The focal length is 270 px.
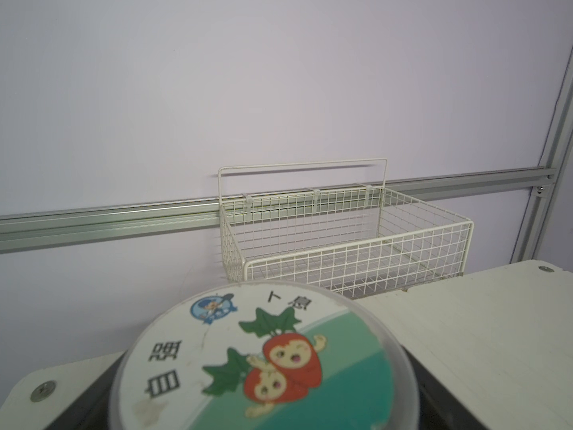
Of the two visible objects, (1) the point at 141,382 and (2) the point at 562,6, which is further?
(2) the point at 562,6

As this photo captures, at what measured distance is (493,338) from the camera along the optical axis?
0.718 feet

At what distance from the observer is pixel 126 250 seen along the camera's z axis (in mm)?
348

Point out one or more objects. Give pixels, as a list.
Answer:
- seed container [255, 377]
- wire basket [347, 238]

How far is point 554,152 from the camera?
0.585 meters

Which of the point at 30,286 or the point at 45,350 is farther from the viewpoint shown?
the point at 45,350

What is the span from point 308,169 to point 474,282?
235 millimetres

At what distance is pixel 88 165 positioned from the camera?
300 mm

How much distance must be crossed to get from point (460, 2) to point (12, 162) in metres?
0.627

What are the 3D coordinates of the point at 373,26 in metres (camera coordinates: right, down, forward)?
(0.119, -0.244, 0.374)

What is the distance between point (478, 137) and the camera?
1.686 feet

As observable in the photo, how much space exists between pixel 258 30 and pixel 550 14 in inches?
20.72

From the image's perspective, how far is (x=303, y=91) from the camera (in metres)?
0.365

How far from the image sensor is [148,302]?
1.263 feet

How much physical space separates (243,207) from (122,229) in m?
0.155

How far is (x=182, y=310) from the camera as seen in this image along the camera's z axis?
7.7 centimetres

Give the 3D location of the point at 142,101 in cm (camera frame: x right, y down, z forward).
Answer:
(-16.9, -12.5, 30.1)

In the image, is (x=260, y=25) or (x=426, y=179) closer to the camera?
(x=260, y=25)
